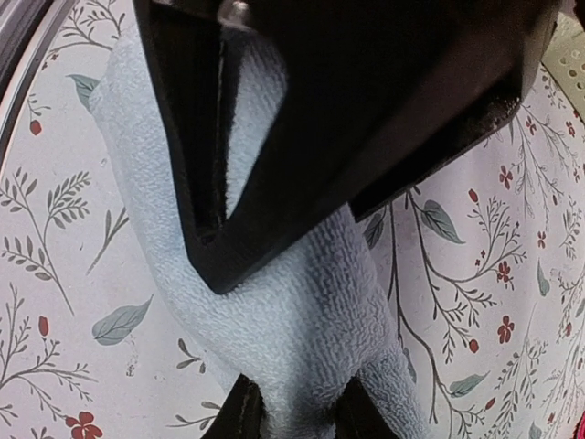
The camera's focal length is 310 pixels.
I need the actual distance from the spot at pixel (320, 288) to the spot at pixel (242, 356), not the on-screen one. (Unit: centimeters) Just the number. 2.8
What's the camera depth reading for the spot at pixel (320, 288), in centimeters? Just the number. 7.5
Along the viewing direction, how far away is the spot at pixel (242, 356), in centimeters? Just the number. 7.7
